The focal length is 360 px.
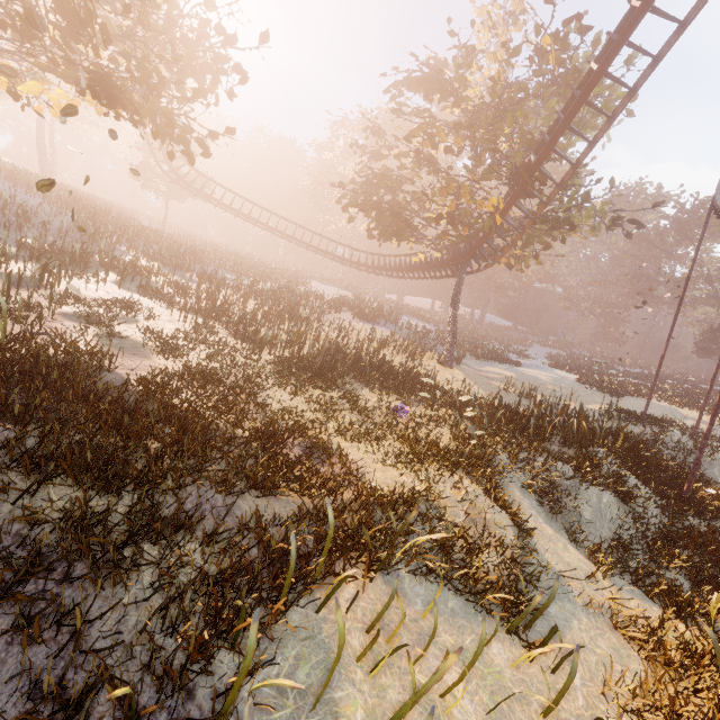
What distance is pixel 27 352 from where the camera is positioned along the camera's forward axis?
762 centimetres

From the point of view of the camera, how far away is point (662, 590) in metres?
8.21

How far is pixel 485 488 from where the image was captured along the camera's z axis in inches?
350

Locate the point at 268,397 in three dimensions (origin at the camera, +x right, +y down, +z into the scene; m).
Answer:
(-2.55, 1.05, 10.02)

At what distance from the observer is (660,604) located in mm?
7746

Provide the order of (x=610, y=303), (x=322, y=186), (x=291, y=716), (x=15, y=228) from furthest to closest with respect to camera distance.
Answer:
(x=610, y=303)
(x=322, y=186)
(x=15, y=228)
(x=291, y=716)

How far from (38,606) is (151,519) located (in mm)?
1311

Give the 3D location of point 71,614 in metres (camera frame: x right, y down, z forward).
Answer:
(-2.57, 2.27, 3.21)

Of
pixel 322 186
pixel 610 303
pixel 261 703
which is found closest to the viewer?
pixel 261 703

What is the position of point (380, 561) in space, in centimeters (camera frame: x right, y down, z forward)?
(31, 305, 543)

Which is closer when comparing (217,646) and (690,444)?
(217,646)

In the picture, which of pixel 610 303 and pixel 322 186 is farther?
pixel 610 303

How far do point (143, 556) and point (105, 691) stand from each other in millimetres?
1250

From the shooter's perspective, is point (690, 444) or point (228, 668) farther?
point (690, 444)

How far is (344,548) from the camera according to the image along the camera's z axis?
5.25 meters

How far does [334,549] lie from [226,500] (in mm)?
1952

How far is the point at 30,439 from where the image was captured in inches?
219

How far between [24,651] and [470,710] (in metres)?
4.81

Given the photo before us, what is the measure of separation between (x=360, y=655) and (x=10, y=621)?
3.44 m

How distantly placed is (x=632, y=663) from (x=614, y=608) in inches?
35.9

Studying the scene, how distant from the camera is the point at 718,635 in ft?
22.6

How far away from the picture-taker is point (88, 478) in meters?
5.19

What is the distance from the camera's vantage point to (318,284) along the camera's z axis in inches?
1930
